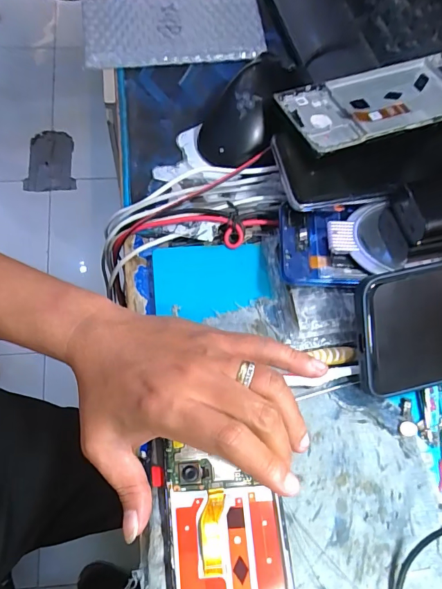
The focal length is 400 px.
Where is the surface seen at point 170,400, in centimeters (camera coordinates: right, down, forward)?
(-2.7, 5.8, 20.4)

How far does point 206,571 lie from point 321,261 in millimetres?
225

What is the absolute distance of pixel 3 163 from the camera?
147.8 centimetres

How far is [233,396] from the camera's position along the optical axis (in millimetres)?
211

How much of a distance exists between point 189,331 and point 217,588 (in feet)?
0.52

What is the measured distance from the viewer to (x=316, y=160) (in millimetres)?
329

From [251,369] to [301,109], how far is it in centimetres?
23.1

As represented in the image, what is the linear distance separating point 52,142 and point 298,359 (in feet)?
5.16

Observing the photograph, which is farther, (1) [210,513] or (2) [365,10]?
(2) [365,10]

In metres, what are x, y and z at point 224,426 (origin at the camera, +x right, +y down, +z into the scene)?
(0.002, 0.069, 0.192)

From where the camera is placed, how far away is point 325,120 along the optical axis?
354 millimetres

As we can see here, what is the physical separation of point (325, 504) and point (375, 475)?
4.0cm

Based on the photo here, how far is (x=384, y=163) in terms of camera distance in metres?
0.36

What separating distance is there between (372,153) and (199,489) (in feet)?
0.92

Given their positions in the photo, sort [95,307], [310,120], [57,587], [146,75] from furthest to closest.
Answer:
[57,587], [146,75], [310,120], [95,307]

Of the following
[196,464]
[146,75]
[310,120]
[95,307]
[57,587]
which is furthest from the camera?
[57,587]

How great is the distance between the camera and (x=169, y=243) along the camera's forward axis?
335mm

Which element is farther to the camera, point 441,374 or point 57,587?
point 57,587

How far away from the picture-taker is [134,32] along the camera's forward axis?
1.480ft

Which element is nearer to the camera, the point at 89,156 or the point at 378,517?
the point at 378,517

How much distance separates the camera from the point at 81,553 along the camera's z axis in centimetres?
83.1

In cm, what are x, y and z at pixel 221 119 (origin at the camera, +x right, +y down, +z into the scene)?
(-0.2, -14.1, 38.7)

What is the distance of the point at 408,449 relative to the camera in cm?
26.6
